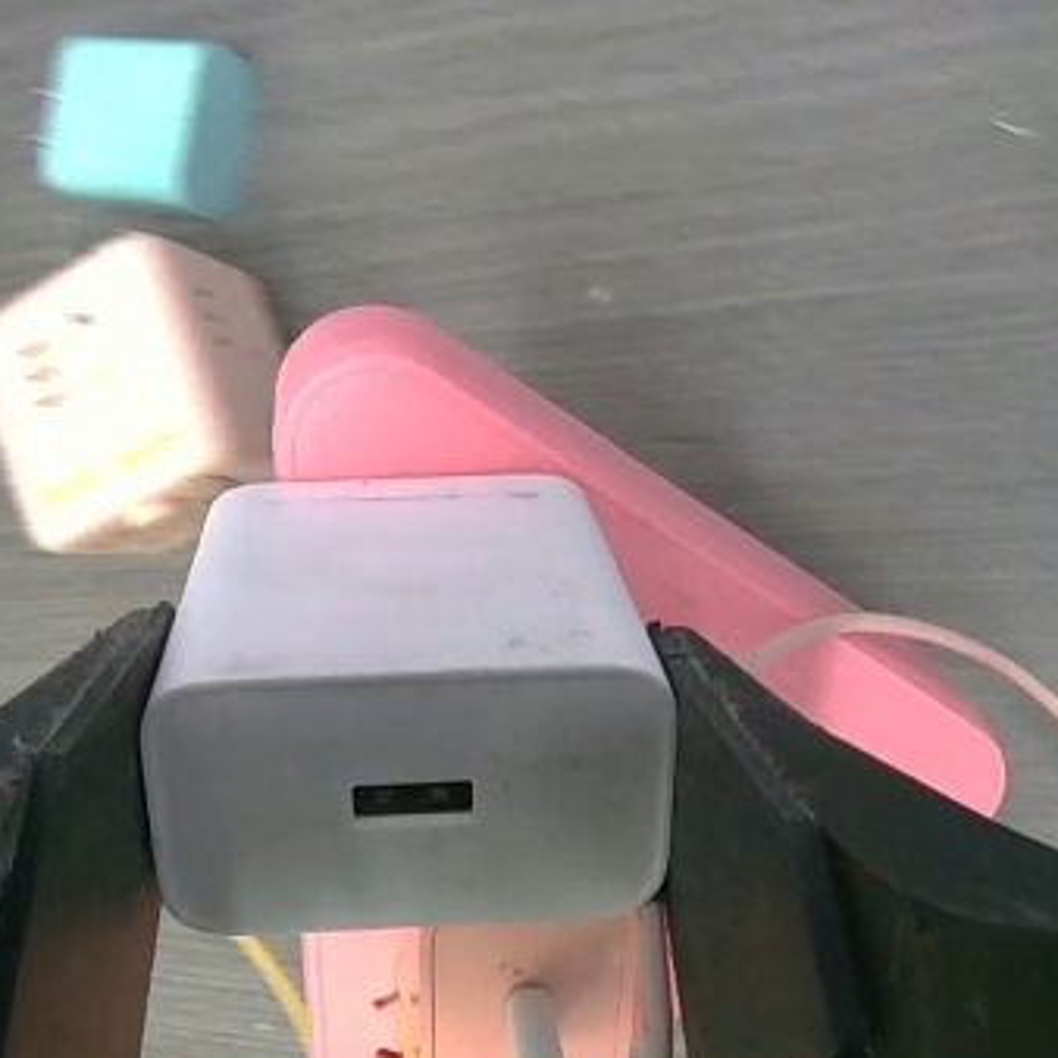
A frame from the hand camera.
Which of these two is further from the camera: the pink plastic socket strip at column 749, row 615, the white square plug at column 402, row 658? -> pink plastic socket strip
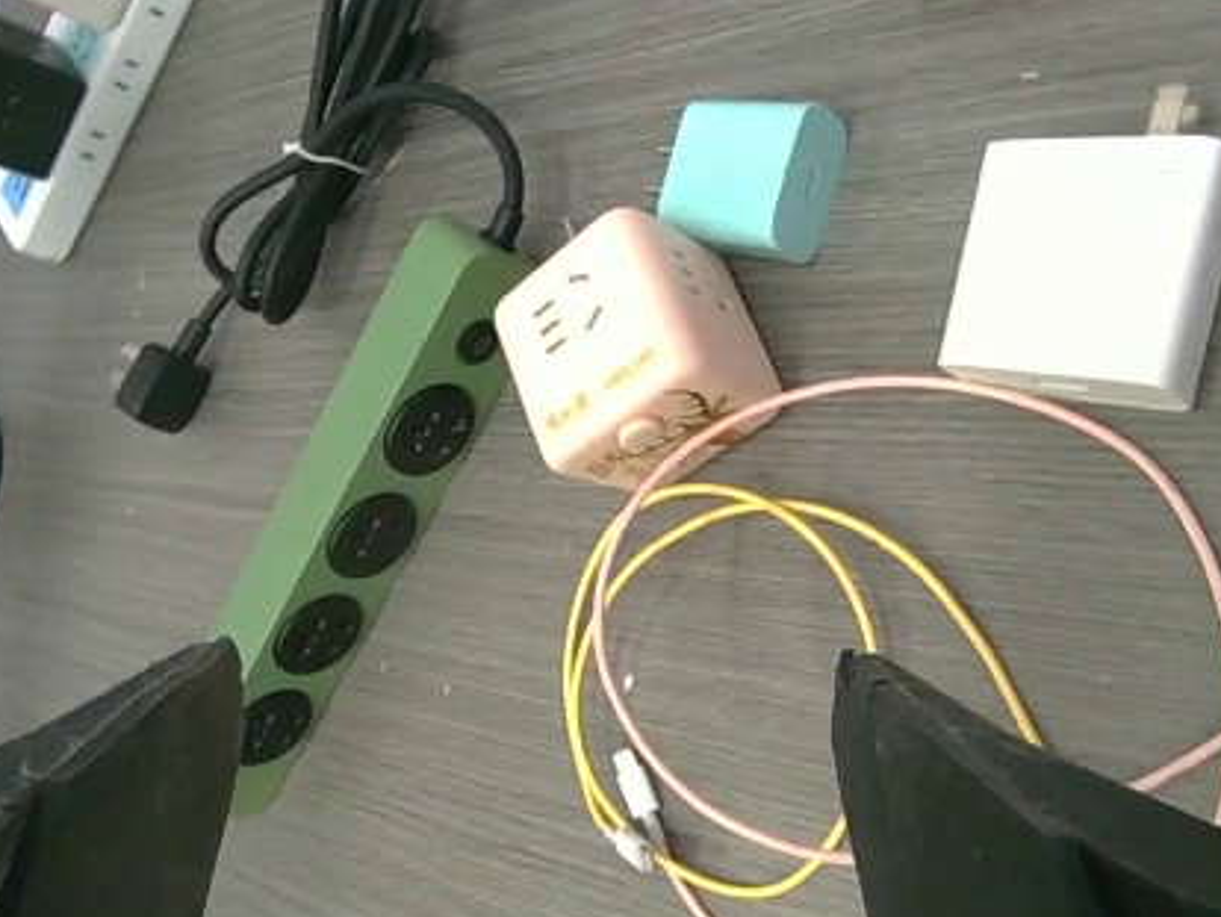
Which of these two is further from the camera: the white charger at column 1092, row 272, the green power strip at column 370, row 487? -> green power strip
